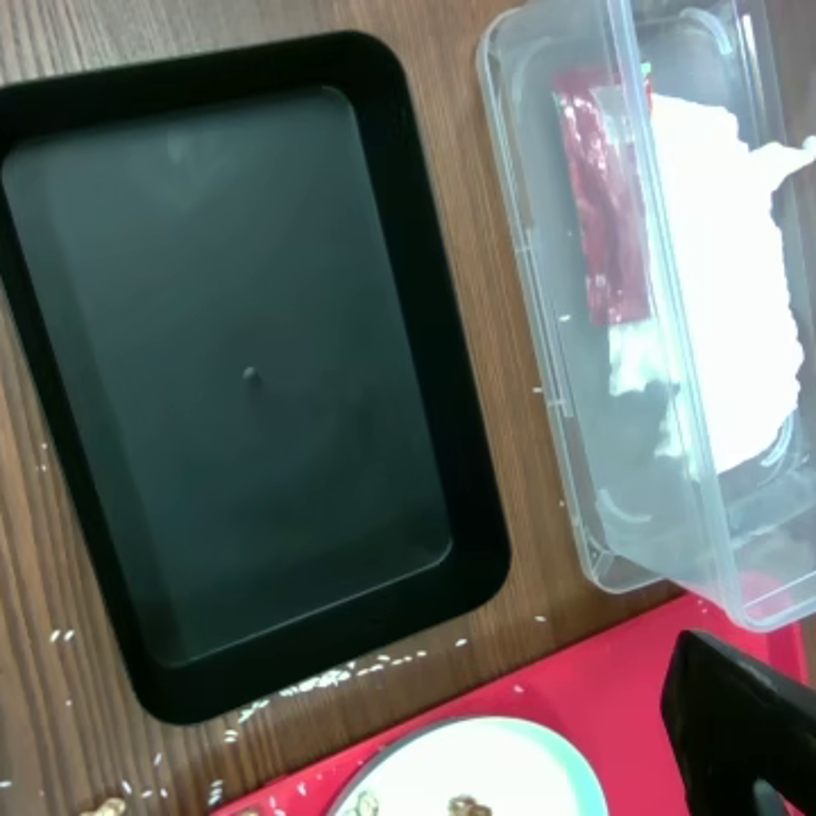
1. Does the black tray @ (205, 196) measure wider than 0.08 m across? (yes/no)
Yes.
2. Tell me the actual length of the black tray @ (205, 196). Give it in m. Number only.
0.283
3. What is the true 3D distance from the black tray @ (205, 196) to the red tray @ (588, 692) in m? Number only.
0.348
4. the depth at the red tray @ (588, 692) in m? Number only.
0.426
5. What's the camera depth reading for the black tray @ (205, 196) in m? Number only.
0.339
